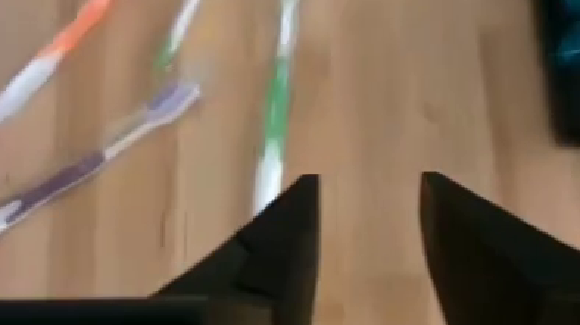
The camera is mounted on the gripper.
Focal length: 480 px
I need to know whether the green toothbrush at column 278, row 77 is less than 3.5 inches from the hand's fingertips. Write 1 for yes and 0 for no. 0
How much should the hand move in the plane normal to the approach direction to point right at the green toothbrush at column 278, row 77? 1.7 inches to the left and 0.9 inches down
